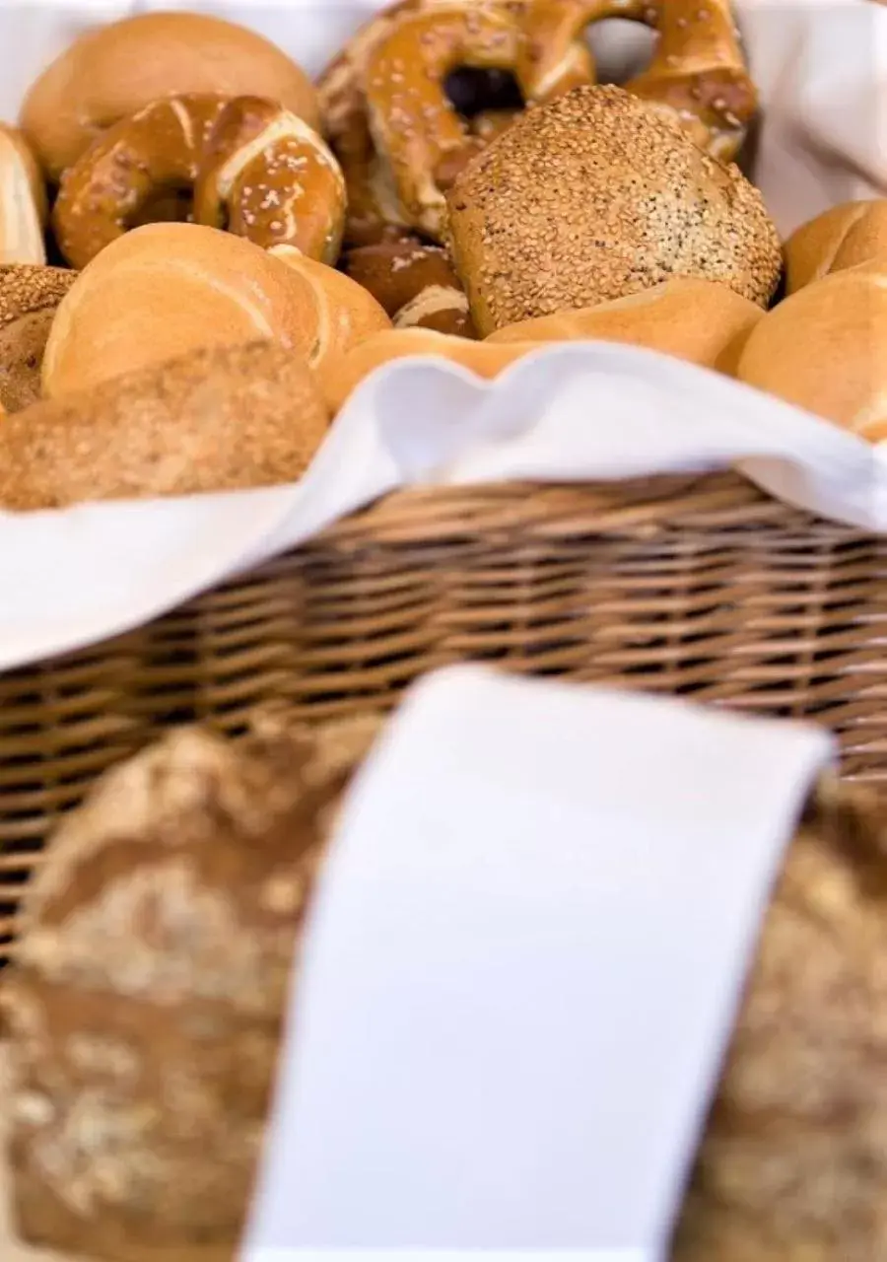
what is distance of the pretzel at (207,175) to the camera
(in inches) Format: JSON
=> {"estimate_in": 23.8}
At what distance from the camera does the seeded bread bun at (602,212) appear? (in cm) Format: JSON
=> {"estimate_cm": 55.0}
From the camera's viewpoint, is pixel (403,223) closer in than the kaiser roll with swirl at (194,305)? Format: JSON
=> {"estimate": false}
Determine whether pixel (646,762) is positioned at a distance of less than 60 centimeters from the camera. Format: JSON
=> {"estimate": true}
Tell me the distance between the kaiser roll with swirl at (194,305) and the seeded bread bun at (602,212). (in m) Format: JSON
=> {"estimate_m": 0.145}
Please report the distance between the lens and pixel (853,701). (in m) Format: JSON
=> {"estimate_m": 0.437}
